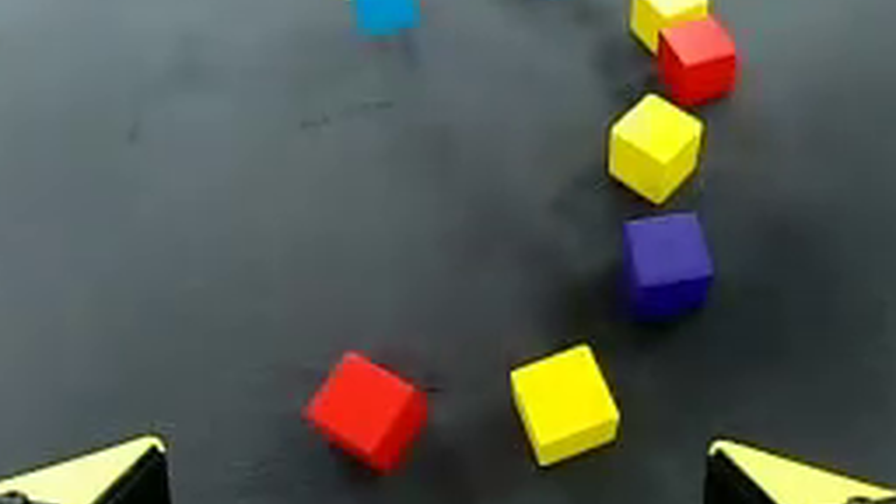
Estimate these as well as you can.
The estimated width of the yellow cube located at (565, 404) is 0.032 meters.
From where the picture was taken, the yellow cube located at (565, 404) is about 0.246 meters away.
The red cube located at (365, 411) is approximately 0.037 meters in width.
